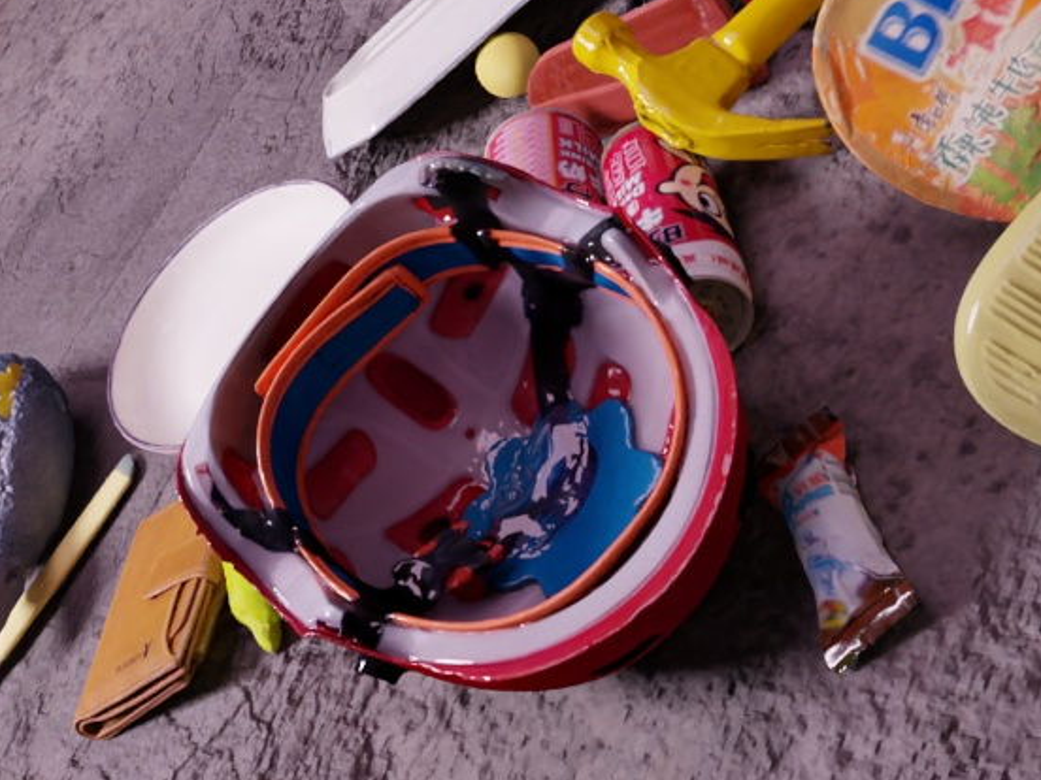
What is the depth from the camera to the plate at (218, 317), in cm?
103.4
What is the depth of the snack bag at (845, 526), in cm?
65.3
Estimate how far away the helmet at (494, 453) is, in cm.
71.3
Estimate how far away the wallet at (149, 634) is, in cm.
92.0
